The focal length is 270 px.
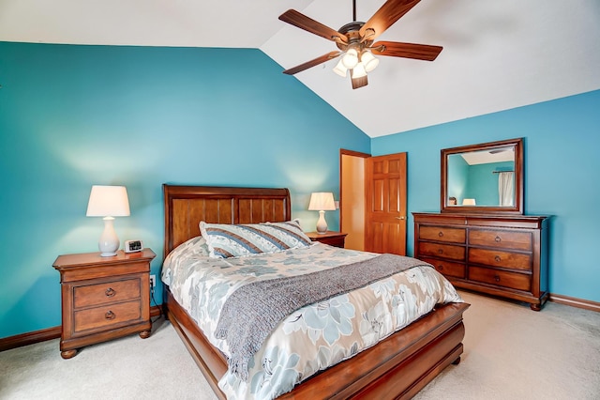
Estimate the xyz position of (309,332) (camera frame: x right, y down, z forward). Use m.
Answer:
(0.05, 0.61, 1.27)

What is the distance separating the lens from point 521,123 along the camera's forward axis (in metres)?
3.51

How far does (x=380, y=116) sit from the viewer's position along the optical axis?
4.49m

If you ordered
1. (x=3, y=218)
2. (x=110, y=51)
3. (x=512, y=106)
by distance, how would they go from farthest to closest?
(x=512, y=106) > (x=110, y=51) > (x=3, y=218)

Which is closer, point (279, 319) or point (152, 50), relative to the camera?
point (279, 319)

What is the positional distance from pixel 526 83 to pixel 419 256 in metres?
2.50

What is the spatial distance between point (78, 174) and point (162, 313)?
1.57 metres

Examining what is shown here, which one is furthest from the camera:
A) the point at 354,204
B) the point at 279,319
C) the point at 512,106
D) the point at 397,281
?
the point at 354,204

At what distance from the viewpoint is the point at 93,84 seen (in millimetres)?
2545

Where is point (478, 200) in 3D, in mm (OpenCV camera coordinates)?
(2504, 7, 3852)

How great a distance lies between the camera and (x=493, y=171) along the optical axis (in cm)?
373

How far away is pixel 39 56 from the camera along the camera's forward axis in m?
2.34

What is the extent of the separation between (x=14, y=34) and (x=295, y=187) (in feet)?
10.1

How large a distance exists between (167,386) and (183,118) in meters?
2.48

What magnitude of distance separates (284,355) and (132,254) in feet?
6.25

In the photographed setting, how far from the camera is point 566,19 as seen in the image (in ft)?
7.89

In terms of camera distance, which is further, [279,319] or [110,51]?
[110,51]

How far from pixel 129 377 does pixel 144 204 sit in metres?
1.54

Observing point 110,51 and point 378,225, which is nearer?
point 110,51

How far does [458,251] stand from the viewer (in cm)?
363

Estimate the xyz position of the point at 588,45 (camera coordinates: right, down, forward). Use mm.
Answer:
(2714, -1452, 2586)

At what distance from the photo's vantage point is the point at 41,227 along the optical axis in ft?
7.72

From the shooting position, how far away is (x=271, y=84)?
146 inches
